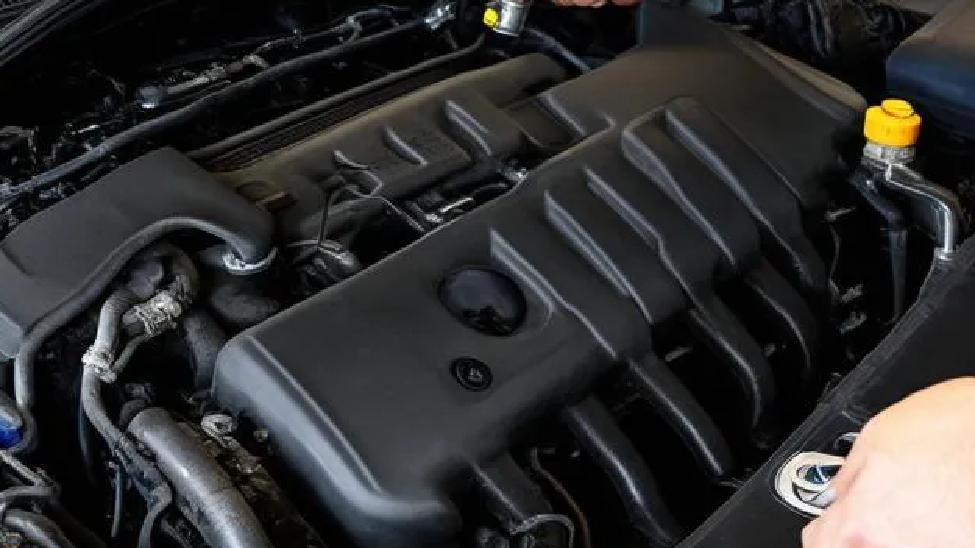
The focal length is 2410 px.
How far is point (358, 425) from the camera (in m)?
1.597
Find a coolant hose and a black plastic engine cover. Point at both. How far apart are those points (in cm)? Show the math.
Coolant hose: at (222, 522), depth ≈ 153.6 cm
Black plastic engine cover: at (546, 280), depth ≈ 172.9 cm
Offset across the image ≈ 25.5 cm
Depth offset = 172.9 − 153.6 = 19.3 cm
Straight-line distance = √(offset across the image² + depth offset²) = √(25.5² + 19.3²) = 32.0 cm
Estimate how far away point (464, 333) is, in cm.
167.6
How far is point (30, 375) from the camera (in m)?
1.625
